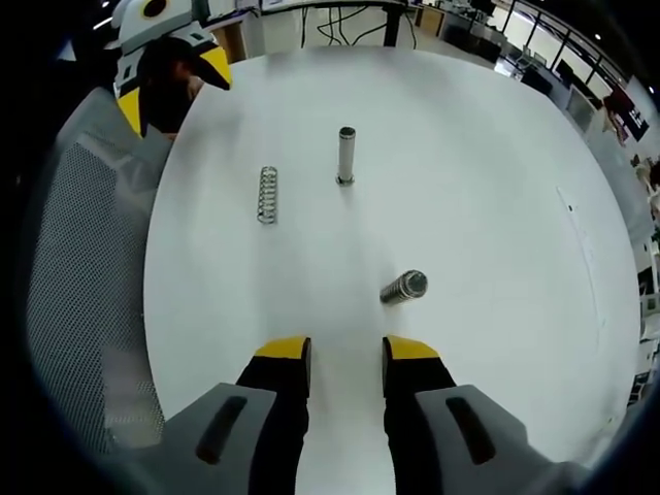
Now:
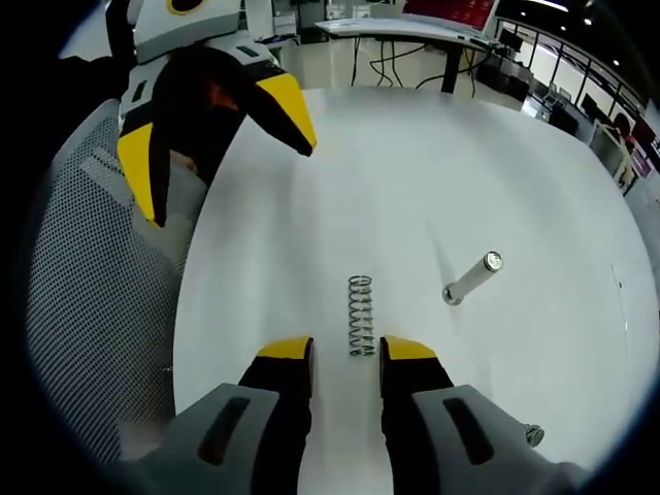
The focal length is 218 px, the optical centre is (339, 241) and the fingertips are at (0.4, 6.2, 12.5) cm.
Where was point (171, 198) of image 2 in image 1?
[147, 153]
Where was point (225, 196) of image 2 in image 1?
[185, 146]
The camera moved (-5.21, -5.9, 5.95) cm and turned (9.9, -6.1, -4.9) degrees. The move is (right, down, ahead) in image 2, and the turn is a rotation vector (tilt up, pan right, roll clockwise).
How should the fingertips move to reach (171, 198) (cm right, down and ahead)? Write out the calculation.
Match in image 1: (147, 153)
Lens distortion: too large to triangulate
Depth ~ 17.9 cm
Right of the camera ~ -18.0 cm
Down from the camera ~ -4.6 cm
Offset = (right, down, depth) - fingertips = (-18.0, -4.6, 17.9) - (0.4, 6.2, 12.5) = (-18.4, -10.8, 5.4) cm
If I closed now, would that point be between the fingertips? no
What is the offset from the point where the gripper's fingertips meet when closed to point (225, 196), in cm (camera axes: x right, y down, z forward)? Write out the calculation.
Match in image 1: (185, 146)
Lens distortion: too large to triangulate
Depth ~ 20.1 cm
Right of the camera ~ -11.9 cm
Down from the camera ~ -4.7 cm
Offset = (right, down, depth) - fingertips = (-11.9, -4.7, 20.1) - (0.4, 6.2, 12.5) = (-12.3, -10.9, 7.6) cm
If I closed now, would that point be between the fingertips? no
